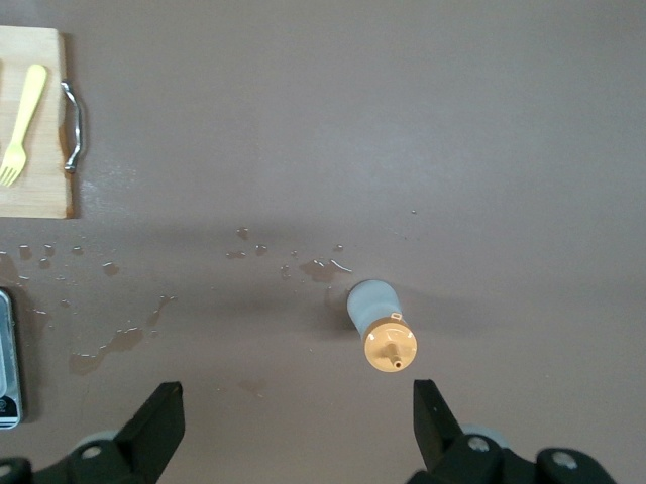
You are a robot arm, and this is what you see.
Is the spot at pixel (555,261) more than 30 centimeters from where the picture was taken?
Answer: Yep.
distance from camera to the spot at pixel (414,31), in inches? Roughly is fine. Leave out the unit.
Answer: 20
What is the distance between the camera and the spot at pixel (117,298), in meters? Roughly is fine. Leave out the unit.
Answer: 0.55
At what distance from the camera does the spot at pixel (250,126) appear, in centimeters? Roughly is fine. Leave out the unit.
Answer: 52
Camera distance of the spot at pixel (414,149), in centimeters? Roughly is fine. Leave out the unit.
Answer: 53
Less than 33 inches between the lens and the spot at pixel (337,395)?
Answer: Yep.
